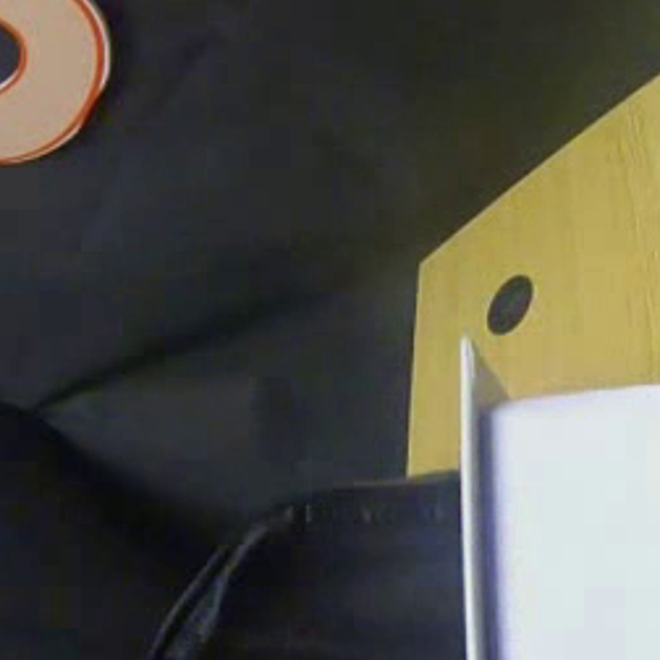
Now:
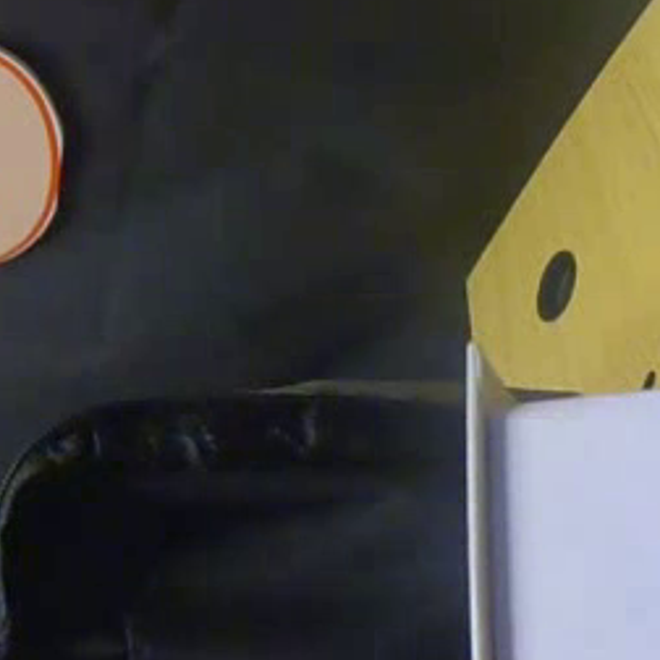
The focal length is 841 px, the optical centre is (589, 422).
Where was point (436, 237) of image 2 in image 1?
[409, 224]
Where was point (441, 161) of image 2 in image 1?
[435, 164]
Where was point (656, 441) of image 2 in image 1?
moved
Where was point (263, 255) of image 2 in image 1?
[250, 209]
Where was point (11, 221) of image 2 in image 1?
[30, 132]
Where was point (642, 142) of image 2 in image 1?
[619, 205]
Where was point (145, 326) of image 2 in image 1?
[121, 246]
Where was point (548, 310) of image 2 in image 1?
[498, 323]
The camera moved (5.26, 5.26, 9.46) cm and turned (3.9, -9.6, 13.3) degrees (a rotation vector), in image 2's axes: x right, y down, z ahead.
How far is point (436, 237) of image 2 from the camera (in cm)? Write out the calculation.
Match in image 1: (409, 224)
Lens distortion: too large to triangulate
Depth by eye ~ 71.7 cm
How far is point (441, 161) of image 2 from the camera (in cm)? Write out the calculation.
Match in image 1: (435, 164)
Lens distortion: too large to triangulate
Depth by eye ~ 63.8 cm
